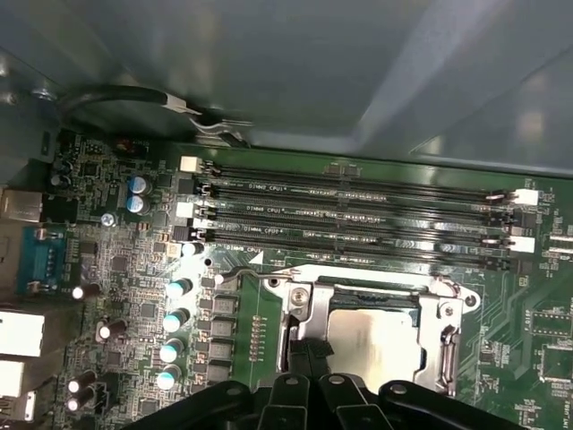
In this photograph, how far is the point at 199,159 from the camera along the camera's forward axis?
15.6 cm

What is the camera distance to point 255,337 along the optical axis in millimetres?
169

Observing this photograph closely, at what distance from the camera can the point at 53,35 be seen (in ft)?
0.29

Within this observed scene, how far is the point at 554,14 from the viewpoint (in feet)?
0.20

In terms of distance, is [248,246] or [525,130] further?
[248,246]

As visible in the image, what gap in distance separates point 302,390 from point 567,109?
11.0 cm

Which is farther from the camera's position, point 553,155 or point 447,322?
point 447,322

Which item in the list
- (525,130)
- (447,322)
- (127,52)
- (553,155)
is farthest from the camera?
(447,322)

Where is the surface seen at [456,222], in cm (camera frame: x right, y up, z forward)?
(8.2, -0.2, 16.8)

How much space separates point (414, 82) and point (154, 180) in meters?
0.13

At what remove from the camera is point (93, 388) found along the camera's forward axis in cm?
16.1

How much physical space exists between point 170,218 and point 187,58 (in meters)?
0.09

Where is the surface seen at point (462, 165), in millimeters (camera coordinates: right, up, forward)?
(85, 26, 169)

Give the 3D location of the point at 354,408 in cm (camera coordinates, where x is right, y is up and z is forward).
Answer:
(1.9, -5.1, 9.4)

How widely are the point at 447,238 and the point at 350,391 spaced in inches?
3.72

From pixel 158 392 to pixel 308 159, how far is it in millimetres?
133

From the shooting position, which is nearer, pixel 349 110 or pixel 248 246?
pixel 349 110

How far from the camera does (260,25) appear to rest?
80 millimetres

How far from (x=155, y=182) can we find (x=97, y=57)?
7.9 centimetres

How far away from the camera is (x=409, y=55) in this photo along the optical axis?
0.08 metres

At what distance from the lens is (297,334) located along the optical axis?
0.16 metres

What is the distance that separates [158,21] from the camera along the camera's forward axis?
0.08 metres

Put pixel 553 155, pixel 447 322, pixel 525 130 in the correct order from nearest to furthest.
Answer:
pixel 525 130, pixel 553 155, pixel 447 322
